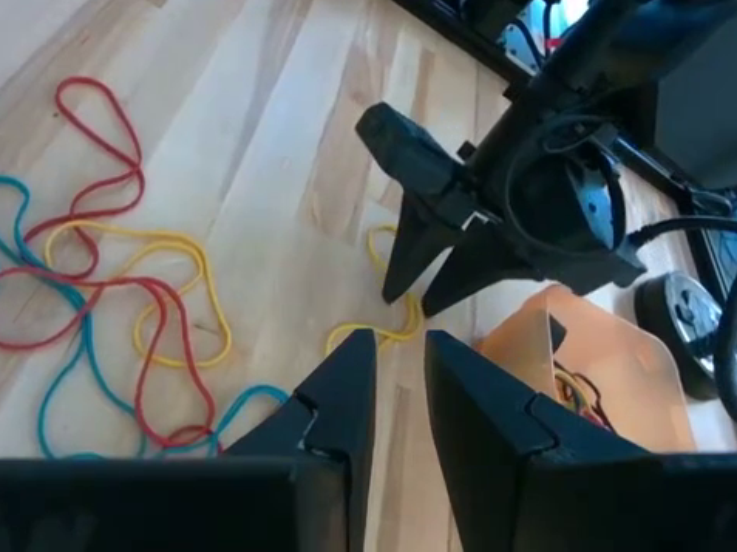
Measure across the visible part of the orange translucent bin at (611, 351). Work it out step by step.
Physical span ≈ 13.6 cm
Opposite edges: (511, 317), (686, 413)
Span in pixels = √((686 − 511)² + (413 − 317)²) = 200 px
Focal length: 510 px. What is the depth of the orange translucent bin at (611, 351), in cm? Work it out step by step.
Distance from the camera = focal length × physical span ÷ span in pixels = 510 × 13.6 ÷ 200 = 34.7 cm
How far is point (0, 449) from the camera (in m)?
0.19
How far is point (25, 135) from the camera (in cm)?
25.0
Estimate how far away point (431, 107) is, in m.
0.47
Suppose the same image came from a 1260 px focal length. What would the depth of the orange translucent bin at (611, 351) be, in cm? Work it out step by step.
Distance from the camera = focal length × physical span ÷ span in pixels = 1260 × 13.6 ÷ 200 = 85.7 cm
